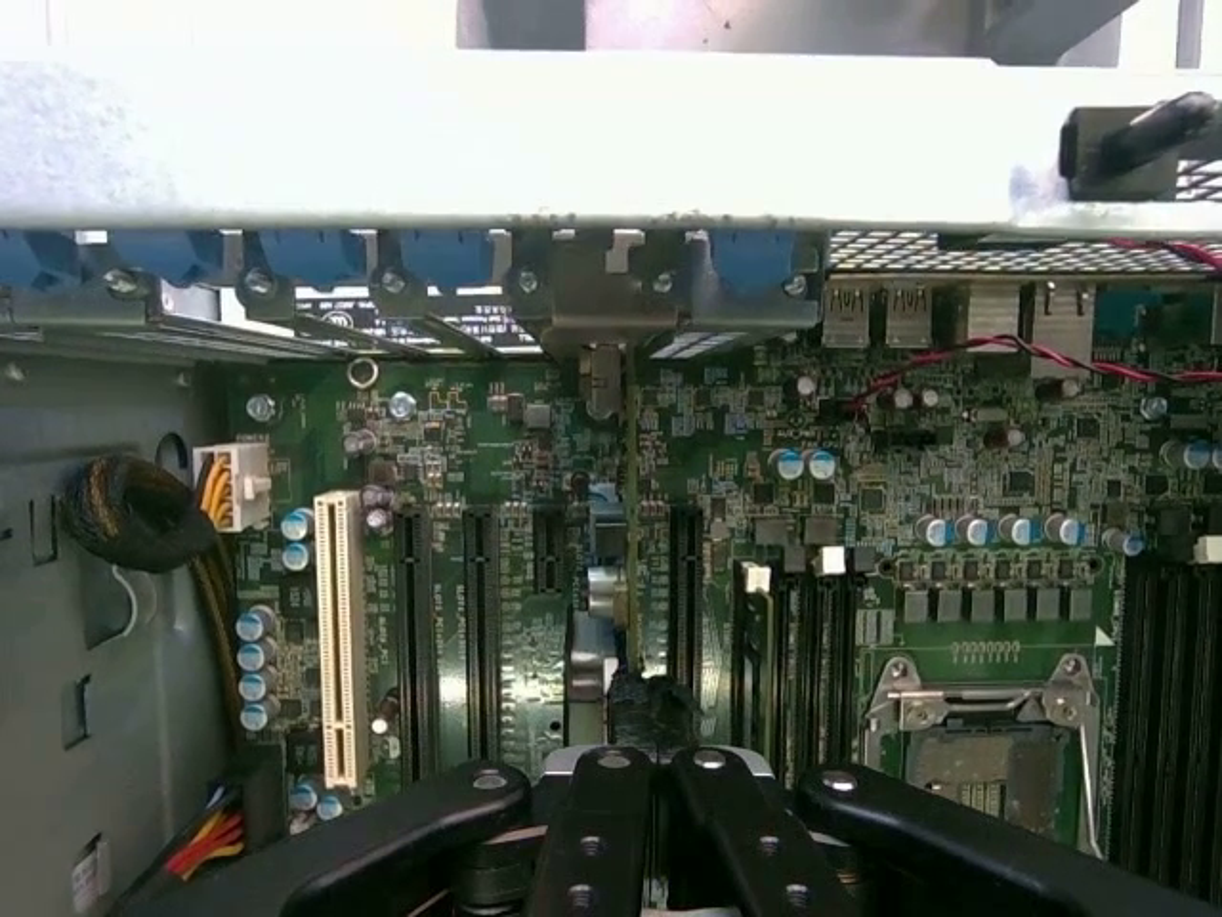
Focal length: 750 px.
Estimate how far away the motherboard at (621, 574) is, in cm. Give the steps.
Physical size ≈ 29.2 cm
Endpoints: (237, 574), (1201, 574)
Size in pixels = 1201 - 237 = 964 px
Distance = focal length × physical size / size in pixels = 750 × 29.2 / 964 = 22.7 cm
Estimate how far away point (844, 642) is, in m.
0.23
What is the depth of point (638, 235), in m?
0.11
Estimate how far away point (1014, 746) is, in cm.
23.6
